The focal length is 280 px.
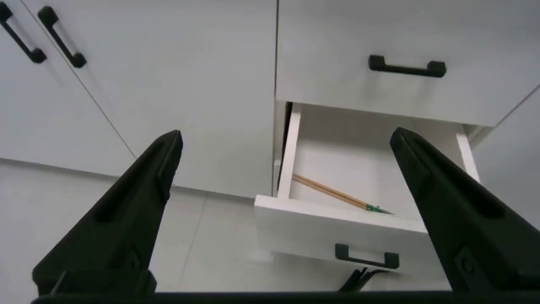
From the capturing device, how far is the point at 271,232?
433mm

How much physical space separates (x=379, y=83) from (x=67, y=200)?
1.042m

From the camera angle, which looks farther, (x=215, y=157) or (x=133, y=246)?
(x=215, y=157)

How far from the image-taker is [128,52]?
0.449 metres

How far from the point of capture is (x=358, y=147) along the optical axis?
24.97 inches

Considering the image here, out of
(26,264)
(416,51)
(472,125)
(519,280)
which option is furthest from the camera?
(26,264)

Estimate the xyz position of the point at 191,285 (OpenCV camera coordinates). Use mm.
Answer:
(-213, 365, 765)

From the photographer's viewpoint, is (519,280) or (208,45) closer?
(519,280)

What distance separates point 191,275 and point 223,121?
48.9 centimetres

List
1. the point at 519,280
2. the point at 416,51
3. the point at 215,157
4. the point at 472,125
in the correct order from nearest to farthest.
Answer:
the point at 519,280 < the point at 416,51 < the point at 472,125 < the point at 215,157

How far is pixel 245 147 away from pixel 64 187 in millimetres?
786

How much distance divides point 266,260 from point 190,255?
225 mm

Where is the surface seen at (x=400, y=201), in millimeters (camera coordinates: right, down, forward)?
(270, 96, 557)

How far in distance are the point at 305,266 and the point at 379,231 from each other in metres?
0.475

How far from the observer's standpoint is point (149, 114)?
1.845ft

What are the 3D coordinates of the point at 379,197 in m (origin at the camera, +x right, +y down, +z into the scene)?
(0.229, 0.088, 0.564)

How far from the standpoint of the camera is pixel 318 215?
362 mm

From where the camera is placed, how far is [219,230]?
0.851m

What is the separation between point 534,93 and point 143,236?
54.7 centimetres

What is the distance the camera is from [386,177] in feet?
1.935

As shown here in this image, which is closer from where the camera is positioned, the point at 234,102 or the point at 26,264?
the point at 234,102

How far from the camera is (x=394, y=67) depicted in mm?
379

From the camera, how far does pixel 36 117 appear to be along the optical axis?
24.97 inches
